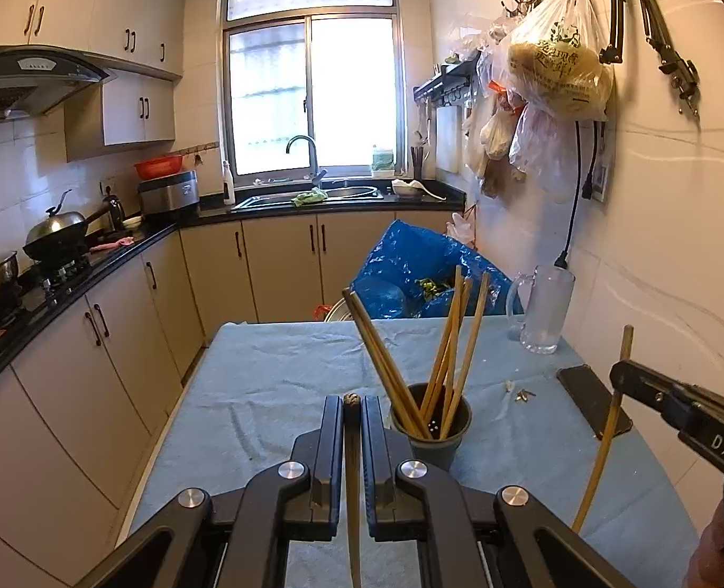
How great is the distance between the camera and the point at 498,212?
1124mm

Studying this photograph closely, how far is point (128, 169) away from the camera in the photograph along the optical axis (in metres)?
1.55

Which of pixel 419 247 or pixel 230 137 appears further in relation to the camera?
pixel 230 137

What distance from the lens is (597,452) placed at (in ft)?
1.06

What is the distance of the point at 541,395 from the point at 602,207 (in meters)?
0.45

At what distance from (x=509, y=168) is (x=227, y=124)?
69.32 inches

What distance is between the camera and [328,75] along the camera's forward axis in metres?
1.74

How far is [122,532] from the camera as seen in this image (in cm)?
68.3

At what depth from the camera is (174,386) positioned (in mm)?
1355

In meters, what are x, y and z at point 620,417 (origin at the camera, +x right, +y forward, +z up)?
(0.410, 0.362, -0.182)

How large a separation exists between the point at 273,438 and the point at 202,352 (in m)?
1.57

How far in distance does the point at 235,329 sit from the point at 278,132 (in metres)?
1.75

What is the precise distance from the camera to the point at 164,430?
3.897ft

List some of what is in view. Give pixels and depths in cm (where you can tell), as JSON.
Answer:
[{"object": "blue-clothed table", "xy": [269, 382], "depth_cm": 48.1}, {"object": "blue bag", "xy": [418, 270], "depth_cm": 92.2}, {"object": "dark round holder", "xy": [431, 430]}]

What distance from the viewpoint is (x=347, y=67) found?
1.72 meters

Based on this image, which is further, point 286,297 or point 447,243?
point 286,297

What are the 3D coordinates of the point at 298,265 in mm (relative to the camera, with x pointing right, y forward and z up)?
(-313, 1589, 142)

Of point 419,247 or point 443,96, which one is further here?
point 443,96
